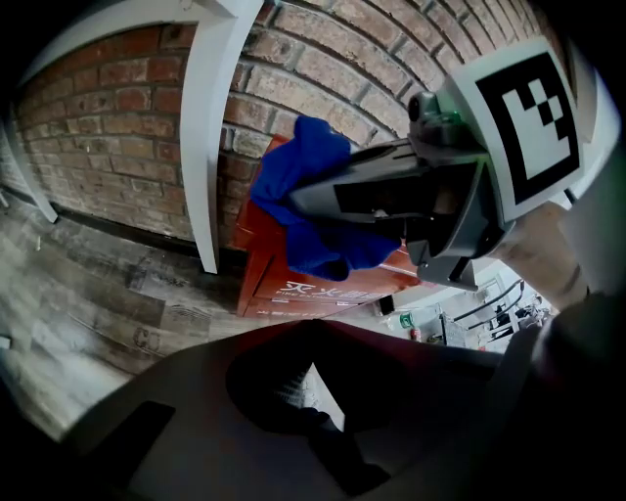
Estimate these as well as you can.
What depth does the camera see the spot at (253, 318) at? The z-distance from the camera to the spot at (253, 318) is 519 millimeters.
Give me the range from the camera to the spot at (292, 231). The depth at the spot at (292, 231) is 125 millimeters.
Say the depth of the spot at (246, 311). The spot at (246, 311) is at a depth of 405 millimeters.
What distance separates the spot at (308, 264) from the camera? The estimated depth of the spot at (308, 264) from the camera is 117 millimeters.
